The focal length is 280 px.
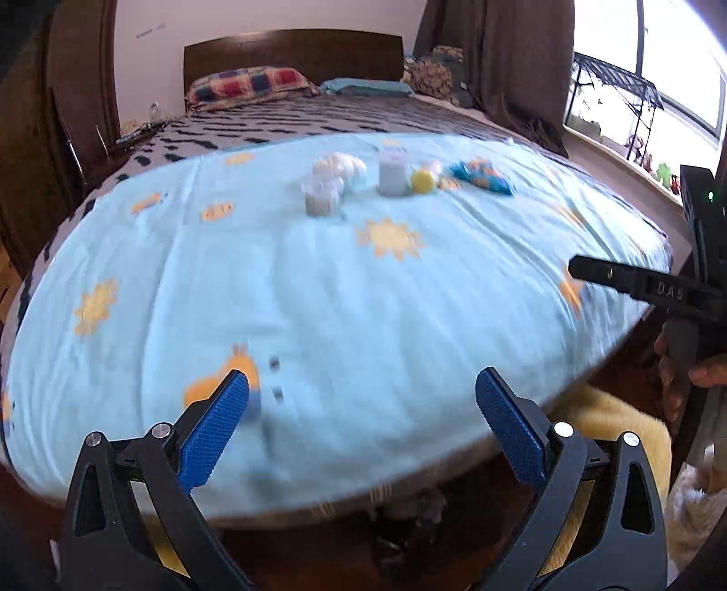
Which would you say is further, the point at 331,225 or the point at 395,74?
the point at 395,74

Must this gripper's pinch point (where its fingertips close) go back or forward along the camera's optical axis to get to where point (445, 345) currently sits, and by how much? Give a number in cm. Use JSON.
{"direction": "forward", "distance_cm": 3.5}

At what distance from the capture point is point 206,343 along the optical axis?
15.3cm

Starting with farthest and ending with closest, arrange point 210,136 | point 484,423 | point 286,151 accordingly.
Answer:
point 210,136
point 286,151
point 484,423

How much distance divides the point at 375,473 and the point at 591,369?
22.9cm

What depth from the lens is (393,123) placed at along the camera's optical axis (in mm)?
656

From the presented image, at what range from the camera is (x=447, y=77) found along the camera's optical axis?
1292 millimetres

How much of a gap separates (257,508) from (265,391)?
7.5cm

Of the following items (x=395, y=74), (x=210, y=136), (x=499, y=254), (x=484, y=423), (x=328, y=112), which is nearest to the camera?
(x=484, y=423)

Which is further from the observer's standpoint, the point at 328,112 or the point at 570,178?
the point at 328,112

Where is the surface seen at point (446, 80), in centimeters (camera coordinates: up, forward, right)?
(131.5, 130.8, 50.8)

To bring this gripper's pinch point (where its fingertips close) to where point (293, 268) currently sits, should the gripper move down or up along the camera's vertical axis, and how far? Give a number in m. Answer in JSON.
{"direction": "up", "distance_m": 0.053}

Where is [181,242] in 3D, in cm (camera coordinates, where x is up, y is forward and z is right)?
(4.9, 22.7, -17.7)

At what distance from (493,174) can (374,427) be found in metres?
0.357

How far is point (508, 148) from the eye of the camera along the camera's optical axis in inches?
24.46

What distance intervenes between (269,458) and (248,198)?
0.906 feet

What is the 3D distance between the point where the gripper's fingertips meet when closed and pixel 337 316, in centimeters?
5.3

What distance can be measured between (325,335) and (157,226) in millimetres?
254

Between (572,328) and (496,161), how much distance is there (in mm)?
422

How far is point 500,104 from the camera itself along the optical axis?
1057mm

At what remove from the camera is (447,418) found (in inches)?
5.75

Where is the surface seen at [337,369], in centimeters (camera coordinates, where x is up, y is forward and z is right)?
(-4.2, 15.1, -1.5)

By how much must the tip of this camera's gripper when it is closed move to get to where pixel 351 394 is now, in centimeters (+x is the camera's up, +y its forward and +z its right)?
(-1.9, 1.2, -0.6)

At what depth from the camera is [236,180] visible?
33.7 cm

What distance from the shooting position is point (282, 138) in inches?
20.02

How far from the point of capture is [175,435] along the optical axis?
0.060 m
